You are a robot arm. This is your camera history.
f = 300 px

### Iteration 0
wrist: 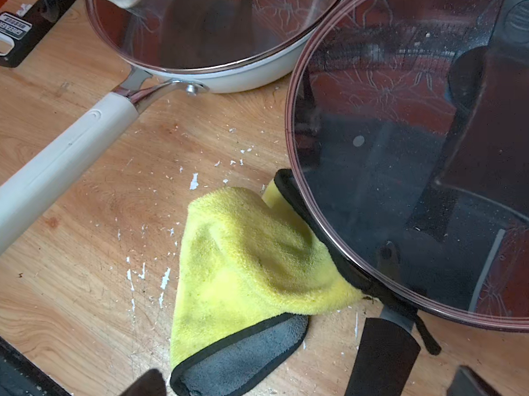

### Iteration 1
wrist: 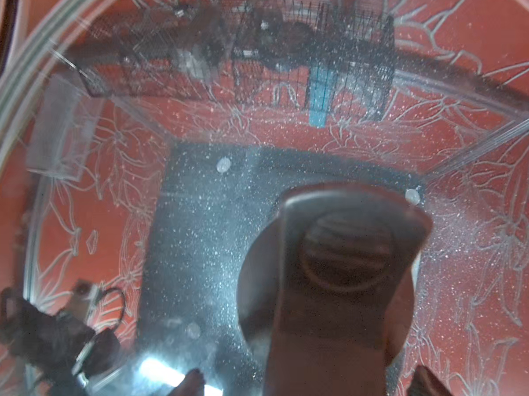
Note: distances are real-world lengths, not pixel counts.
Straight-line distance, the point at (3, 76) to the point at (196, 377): 14.3cm.
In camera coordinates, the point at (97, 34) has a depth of 15.3cm.
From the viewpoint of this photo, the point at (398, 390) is 11.4cm away.
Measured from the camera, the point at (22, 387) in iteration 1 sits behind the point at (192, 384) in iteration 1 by 5.6cm.
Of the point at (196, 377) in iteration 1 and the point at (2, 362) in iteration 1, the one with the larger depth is the point at (2, 362) in iteration 1.
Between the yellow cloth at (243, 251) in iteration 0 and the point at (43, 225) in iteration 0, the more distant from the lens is the point at (43, 225) in iteration 0.
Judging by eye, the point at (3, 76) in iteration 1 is 14.6cm from the camera.
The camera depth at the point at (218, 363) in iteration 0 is 26.8cm.
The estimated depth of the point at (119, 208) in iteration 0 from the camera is 37.6cm.
